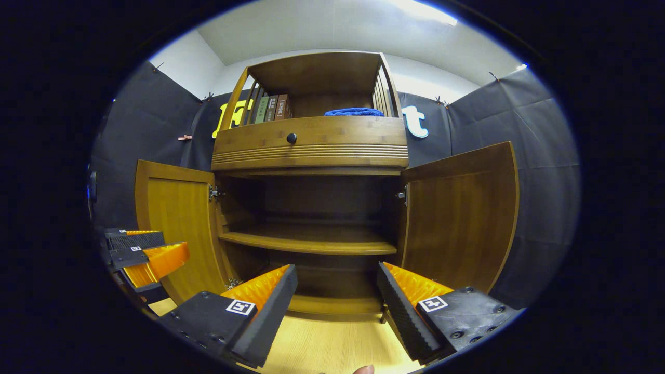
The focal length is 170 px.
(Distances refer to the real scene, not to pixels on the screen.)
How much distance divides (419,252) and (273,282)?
11.81 inches

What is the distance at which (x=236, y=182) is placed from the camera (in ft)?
1.796

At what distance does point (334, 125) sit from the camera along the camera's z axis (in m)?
0.392

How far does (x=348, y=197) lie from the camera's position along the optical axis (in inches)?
30.11

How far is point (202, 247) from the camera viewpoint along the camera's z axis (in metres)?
0.350

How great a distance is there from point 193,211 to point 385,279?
48.1 cm

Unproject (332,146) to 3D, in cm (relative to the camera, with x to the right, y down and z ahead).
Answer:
(-0.2, -12.1, 38.9)

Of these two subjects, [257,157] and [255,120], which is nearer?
[257,157]

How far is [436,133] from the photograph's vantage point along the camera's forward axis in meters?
0.996

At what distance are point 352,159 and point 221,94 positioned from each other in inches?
50.50

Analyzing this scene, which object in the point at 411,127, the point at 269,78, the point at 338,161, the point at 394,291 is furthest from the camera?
the point at 411,127

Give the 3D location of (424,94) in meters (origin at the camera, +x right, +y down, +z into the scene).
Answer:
(0.771, -0.924, 1.032)

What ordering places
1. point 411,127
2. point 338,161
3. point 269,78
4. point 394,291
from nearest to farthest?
point 394,291 → point 338,161 → point 269,78 → point 411,127

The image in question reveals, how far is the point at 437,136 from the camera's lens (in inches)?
39.16

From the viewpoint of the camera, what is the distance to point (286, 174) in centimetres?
41.8

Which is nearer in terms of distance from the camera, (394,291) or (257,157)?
(394,291)

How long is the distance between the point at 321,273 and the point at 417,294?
82.3 centimetres

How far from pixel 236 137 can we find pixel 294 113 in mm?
474

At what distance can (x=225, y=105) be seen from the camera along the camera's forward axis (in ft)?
2.808

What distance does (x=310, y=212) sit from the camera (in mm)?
763

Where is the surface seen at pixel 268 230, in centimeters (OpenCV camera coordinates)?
(-24.8, 17.1, 58.8)

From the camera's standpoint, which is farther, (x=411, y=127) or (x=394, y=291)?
(x=411, y=127)

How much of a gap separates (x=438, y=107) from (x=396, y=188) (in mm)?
1184
